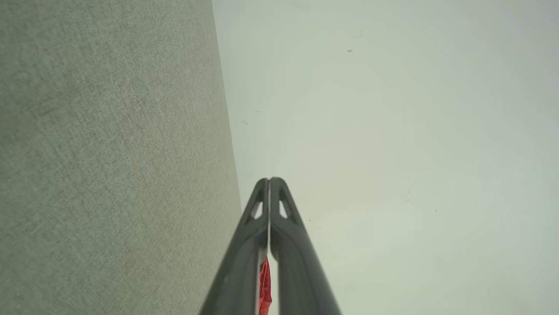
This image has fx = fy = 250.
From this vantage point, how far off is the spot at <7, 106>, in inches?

Close to 4.4 inches.

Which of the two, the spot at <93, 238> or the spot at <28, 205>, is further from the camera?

The spot at <93, 238> is further.

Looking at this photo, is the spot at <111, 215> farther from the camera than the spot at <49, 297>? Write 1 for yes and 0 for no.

1

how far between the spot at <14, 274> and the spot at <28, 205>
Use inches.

Straight line: 1.4 inches.

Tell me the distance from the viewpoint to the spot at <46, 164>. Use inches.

Around 5.2 inches.

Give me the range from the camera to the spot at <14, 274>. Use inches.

4.4 inches or so.

